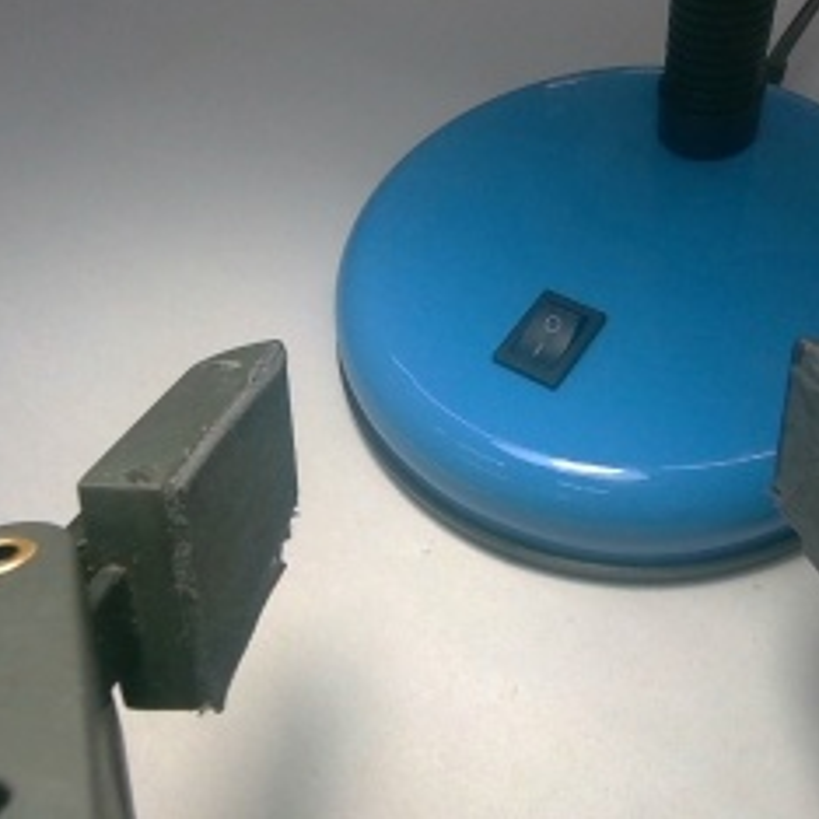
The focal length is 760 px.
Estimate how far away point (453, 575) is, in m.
0.16
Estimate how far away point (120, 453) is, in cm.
7.3
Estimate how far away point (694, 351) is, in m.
0.15
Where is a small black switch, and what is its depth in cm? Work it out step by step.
Pixel: (547, 341)
Edge pixels: (525, 319), (578, 360)
Size in pixels = sqrt((578 - 525)^2 + (360 - 319)^2) = 67 px
Actual size: about 1.4 cm
Distance = focal length * actual size / size in pixels = 760 * 1.4 / 67 = 15.9 cm
